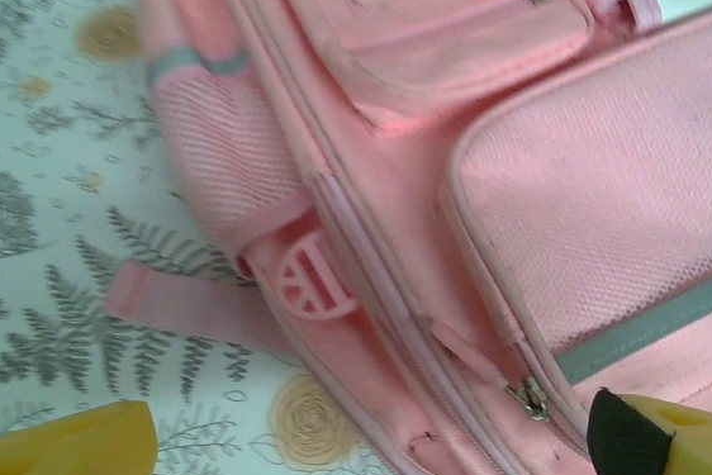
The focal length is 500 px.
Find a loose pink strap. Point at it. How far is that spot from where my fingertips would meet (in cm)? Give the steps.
Where the fingertips would meet: pixel (376, 420), depth ~ 9.4 cm
Loose pink strap: pixel (179, 304), depth ~ 22.6 cm
Ahead = object depth - fingertip depth = 22.6 - 9.4 = 13.2 cm
Right of the fingertips ~ -8.8 cm
Down from the fingertips ~ -0.5 cm
Total distance = sqrt(ahead**2 + right**2 + down**2) = sqrt(13.2**2 + (-8.8)**2 + (-0.5)**2) = 15.9 cm
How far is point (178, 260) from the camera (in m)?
0.23
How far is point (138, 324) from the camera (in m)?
0.22
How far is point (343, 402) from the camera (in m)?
0.17
